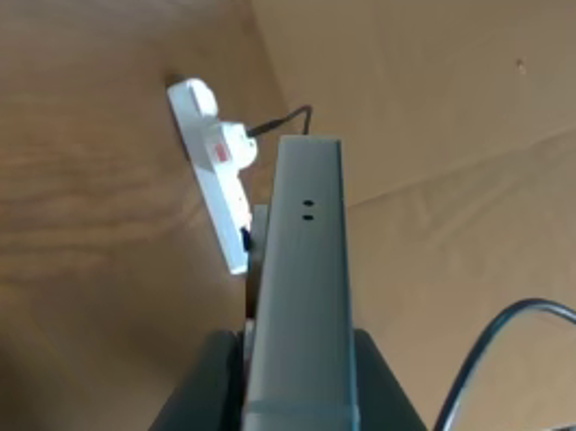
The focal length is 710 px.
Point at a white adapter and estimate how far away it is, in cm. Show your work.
Location: (222, 149)
Endpoints: (199, 181), (248, 164)
Size in the image = √((248 − 199)² + (181 − 164)²) = 52 px
True size ≈ 5.4 cm
Distance = focal length × true size ÷ size in the image = 710 × 5.4 ÷ 52 = 73.7 cm
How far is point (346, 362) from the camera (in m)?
0.08
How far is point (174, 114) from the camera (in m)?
0.74
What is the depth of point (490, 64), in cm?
104.3
